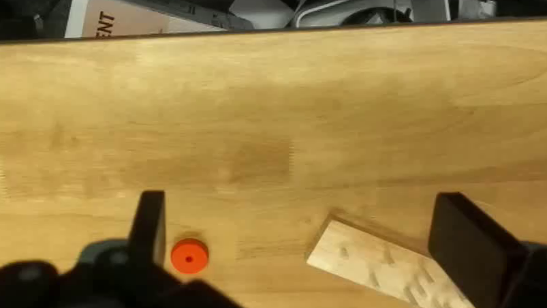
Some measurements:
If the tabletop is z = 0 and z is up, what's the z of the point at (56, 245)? Its height is 0.0 cm.
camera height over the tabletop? It's 42.8 cm up.
